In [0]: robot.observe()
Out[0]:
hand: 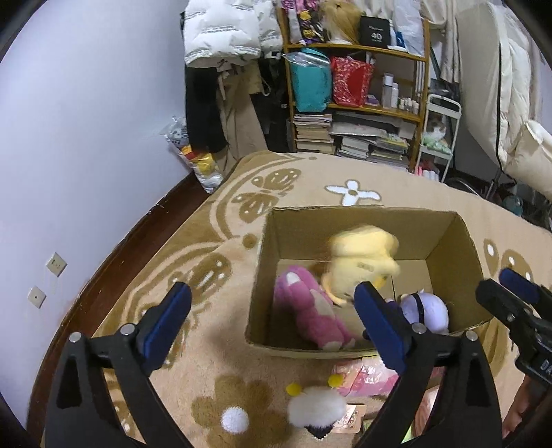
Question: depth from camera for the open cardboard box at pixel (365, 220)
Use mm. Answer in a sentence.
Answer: That's 226 millimetres.

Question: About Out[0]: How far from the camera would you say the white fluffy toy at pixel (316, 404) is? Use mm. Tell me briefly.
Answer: Somewhere near 149 millimetres.

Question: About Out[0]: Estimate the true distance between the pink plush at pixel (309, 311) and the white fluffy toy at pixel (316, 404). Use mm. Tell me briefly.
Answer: Straight line: 103 millimetres.

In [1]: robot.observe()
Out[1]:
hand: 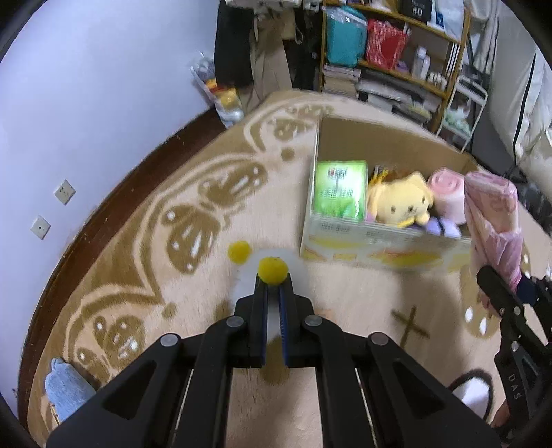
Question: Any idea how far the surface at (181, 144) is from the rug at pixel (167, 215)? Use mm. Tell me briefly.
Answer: About 984 millimetres.

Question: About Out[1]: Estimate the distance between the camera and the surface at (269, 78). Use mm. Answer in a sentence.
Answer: That's 924 millimetres.

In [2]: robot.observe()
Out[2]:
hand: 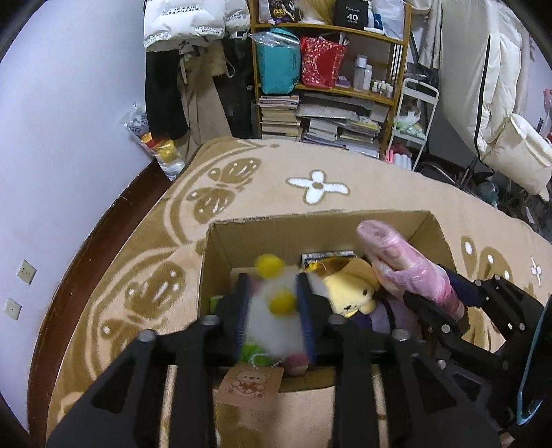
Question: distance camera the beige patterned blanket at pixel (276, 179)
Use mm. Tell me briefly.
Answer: 395 millimetres or so.

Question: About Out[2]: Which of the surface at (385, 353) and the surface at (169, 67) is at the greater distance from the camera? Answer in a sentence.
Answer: The surface at (169, 67) is the more distant one.

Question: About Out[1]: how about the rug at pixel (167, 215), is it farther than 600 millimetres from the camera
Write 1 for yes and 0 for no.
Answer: 0

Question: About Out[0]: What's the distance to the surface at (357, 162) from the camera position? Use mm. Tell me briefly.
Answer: Depth: 500 millimetres.

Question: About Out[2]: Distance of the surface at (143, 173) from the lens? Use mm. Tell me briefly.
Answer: About 1050 millimetres from the camera.

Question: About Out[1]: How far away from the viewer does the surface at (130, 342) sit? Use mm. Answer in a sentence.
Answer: It's about 194 millimetres away.

